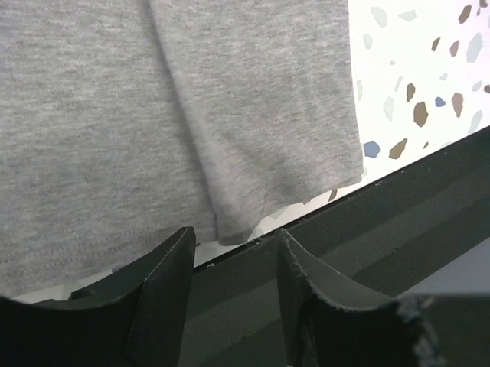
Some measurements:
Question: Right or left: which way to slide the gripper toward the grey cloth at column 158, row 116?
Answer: left

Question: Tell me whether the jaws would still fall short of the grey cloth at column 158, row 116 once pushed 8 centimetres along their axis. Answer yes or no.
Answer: No.

